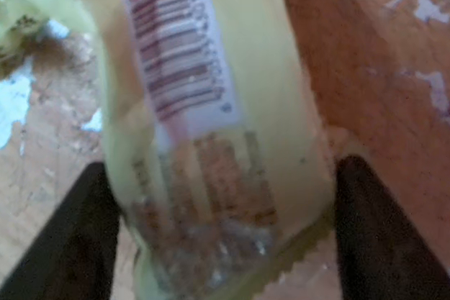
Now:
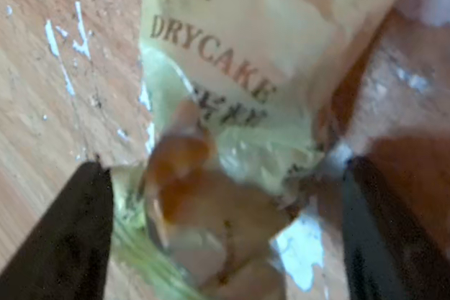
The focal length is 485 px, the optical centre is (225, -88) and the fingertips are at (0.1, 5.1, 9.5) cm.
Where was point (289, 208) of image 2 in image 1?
[5, 62]
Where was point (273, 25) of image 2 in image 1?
out of view
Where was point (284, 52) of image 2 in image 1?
out of view
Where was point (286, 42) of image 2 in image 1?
out of view
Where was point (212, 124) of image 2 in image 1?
out of view
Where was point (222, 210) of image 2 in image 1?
out of view
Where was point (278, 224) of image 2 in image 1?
out of view
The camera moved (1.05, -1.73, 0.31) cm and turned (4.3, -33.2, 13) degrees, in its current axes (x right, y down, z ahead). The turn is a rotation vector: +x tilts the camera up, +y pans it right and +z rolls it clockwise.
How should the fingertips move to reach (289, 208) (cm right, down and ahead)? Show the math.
Match in image 1: (5, 62)
Lens distortion: small, but non-square pixels can throw off triangulation
Estimated depth ≈ 9.0 cm
Right of the camera ≈ 1.2 cm
Down from the camera ≈ 5.1 cm
From the fingertips = (right, down, depth) - fingertips = (1.2, 5.1, 9.0) - (0.1, 5.1, 9.5) = (1.1, 0.0, -0.5) cm
Is that point where the fingertips would close? yes
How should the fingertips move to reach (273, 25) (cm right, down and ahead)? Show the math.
Match in image 1: out of view, so can't triangulate
Estimated depth ≈ 8.4 cm
Right of the camera ≈ 0.8 cm
Down from the camera ≈ 1.8 cm
From the fingertips = (right, down, depth) - fingertips = (0.8, 1.8, 8.4) - (0.1, 5.1, 9.5) = (0.7, -3.3, -1.1) cm
Is that point where the fingertips would close? no
